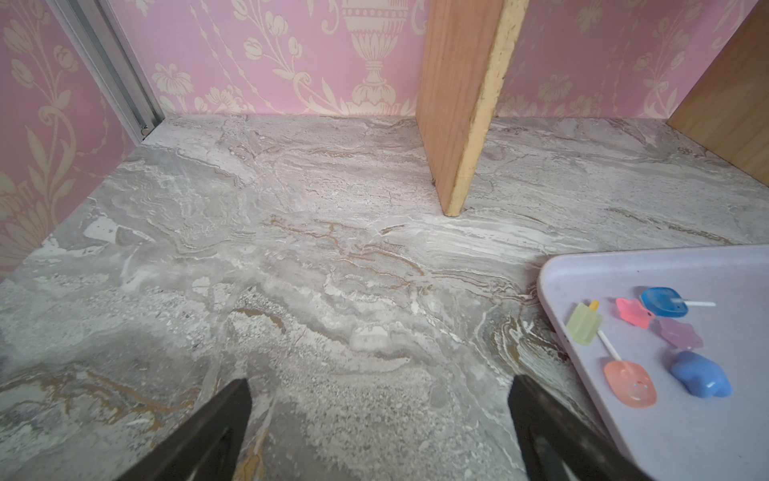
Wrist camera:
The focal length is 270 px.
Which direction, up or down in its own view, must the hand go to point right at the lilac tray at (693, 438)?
down

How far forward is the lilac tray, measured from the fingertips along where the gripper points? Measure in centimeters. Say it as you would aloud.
two centimetres

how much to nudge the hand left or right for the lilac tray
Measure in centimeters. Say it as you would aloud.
sixteen centimetres right

